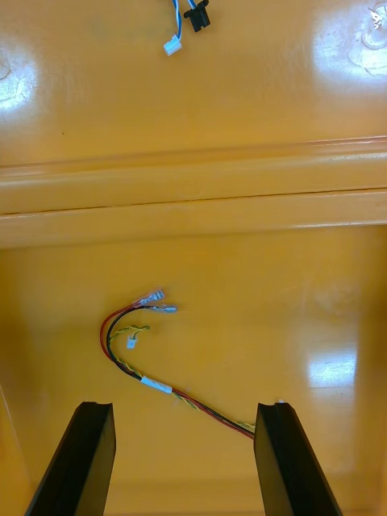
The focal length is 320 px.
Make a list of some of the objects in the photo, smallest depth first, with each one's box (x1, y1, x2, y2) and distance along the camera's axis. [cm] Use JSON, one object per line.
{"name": "blue and white cable", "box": [164, 0, 182, 56], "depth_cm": 16.4}
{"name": "red and black cable", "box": [100, 302, 254, 439], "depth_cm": 22.8}

